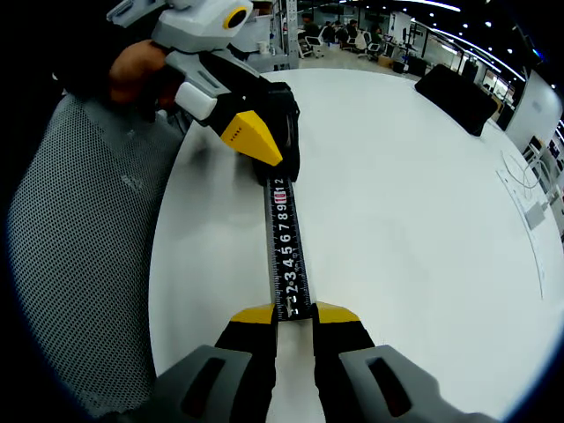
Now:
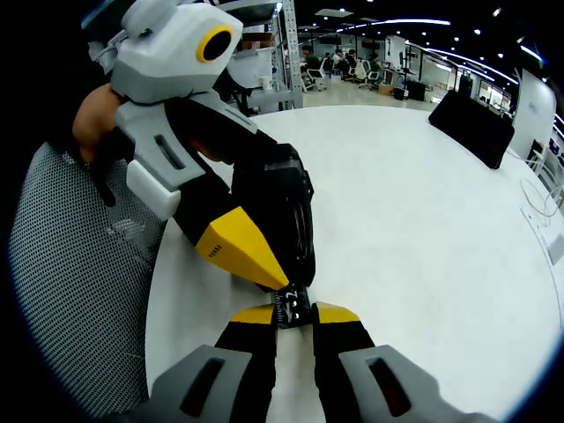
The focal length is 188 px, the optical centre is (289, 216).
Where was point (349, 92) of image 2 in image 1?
[347, 61]
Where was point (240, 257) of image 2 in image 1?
[253, 138]
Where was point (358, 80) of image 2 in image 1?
[357, 50]
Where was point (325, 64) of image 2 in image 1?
[325, 32]
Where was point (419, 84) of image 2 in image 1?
[421, 60]
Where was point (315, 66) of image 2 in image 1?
[314, 34]
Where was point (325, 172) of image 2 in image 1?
[314, 115]
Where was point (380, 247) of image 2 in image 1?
[354, 164]
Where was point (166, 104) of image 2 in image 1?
[199, 54]
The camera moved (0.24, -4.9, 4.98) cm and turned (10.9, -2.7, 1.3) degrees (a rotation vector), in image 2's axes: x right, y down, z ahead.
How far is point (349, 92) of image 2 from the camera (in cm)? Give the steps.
In image 1: (347, 61)
Lens distortion: too large to triangulate
Estimated depth ≈ 326.2 cm
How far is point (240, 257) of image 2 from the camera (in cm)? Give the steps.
In image 1: (253, 138)
Lens distortion: too large to triangulate
Estimated depth ≈ 8.2 cm
